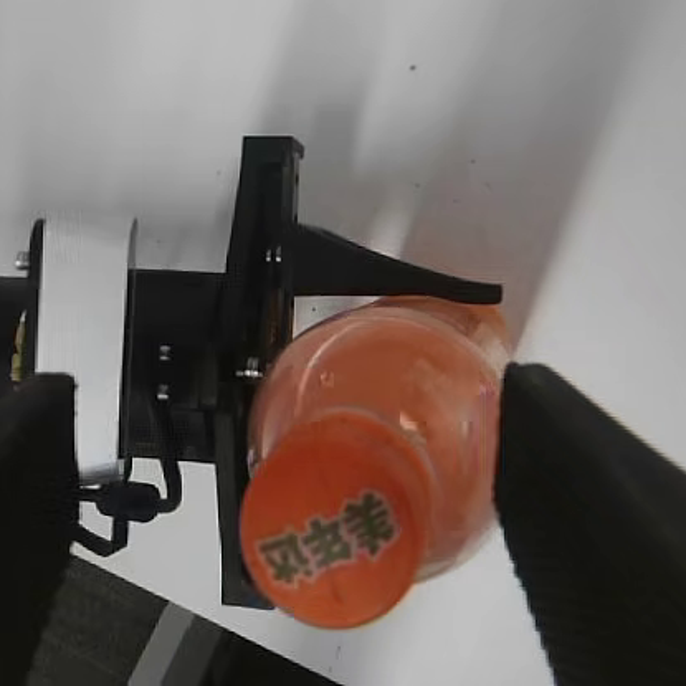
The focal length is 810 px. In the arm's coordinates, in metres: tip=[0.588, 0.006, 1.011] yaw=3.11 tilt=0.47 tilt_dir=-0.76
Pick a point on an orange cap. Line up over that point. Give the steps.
Orange cap: pixel (333, 524)
Where the gripper would land: (364, 360)
Error right in the image ~ 0.006 m (measured parallel to the ground, though from here the point appears left of the landing spot)
Error up in the image ~ -0.016 m
Image right, in the arm's axes = (cos(yaw), sin(yaw)) = (cos(3.11), sin(3.11)) = (-1.000, 0.032)
Image up, in the arm's axes = (-sin(yaw), cos(yaw)) = (-0.032, -1.000)
Move = error right * image right + error up * image up = 0.006 * (-1.000, 0.032) + (-0.016) * (-0.032, -1.000) = (-0.005, 0.016) m
Target = tip + move = (0.588, 0.006) + (-0.005, 0.016) = (0.583, 0.022) m
Length of the move = sqrt((-0.005)**2 + 0.016**2) = 0.017 m
Lined up before moving (within 0.02 m)? 0.017 < 0.02, so yes
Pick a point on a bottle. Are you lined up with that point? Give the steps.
Bottle: pixel (377, 409)
Where the gripper would land: (364, 360)
Error right in the image ~ 0.006 m
Error up in the image ~ -0.006 m
Image right, in the arm's axes = (cos(yaw), sin(yaw)) = (cos(3.11), sin(3.11)) = (-1.000, 0.032)
Image up, in the arm's axes = (-sin(yaw), cos(yaw)) = (-0.032, -1.000)
Move = error right * image right + error up * image up = 0.006 * (-1.000, 0.032) + (-0.006) * (-0.032, -1.000) = (-0.006, 0.006) m
Target = tip + move = (0.588, 0.006) + (-0.006, 0.006) = (0.582, 0.012) m
Length of the move = sqrt((-0.006)**2 + 0.006**2) = 0.008 m
Lined up (within 0.02 m)? 0.008 < 0.02, so yes
